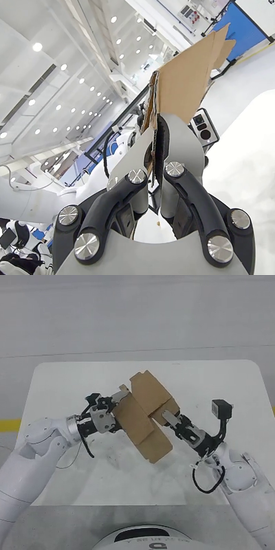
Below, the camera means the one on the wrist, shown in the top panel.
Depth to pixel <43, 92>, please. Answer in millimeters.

Its depth is about 4833 millimeters.

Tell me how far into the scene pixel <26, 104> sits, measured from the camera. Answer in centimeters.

That's 472.5 centimeters.

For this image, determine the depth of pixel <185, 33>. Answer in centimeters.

The camera is 294.4 centimeters from pixel <185, 33>.

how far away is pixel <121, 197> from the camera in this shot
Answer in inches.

3.2 inches, roughly.

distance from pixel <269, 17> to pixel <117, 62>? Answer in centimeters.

Just about 424.4 centimeters.

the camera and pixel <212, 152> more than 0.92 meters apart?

No.

